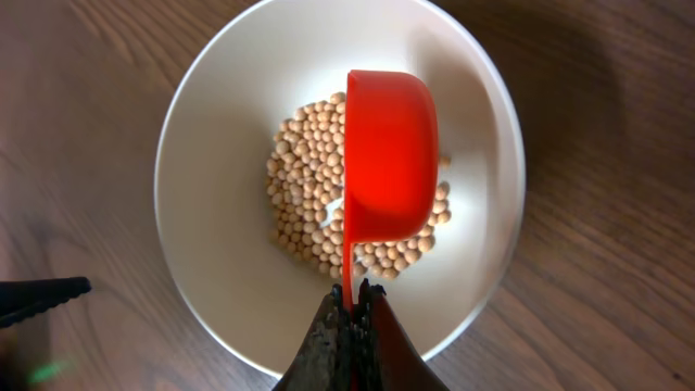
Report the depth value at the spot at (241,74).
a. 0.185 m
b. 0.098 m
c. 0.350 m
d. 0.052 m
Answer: a
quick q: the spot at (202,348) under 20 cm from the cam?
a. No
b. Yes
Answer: a
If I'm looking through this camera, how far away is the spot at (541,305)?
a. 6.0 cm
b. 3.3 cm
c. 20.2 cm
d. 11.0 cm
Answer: c
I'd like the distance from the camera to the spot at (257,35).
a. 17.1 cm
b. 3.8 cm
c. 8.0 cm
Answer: a
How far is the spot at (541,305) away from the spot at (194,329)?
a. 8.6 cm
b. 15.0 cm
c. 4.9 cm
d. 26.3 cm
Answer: d
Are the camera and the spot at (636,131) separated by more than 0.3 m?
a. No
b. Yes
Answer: a
